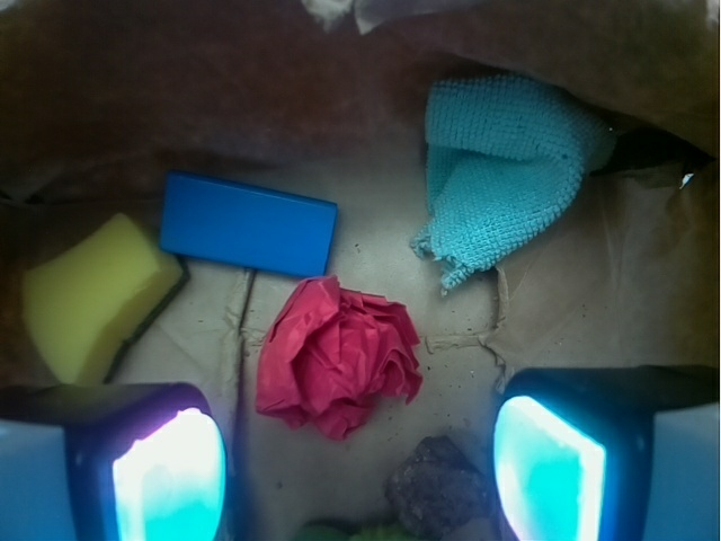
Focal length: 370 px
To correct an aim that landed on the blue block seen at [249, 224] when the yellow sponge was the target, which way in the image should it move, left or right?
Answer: Left
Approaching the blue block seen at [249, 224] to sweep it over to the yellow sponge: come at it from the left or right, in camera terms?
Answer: Right
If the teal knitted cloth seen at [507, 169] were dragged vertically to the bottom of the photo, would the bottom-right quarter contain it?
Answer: Yes
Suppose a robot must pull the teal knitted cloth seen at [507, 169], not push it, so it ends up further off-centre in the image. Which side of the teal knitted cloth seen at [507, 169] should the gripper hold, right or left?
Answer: Right
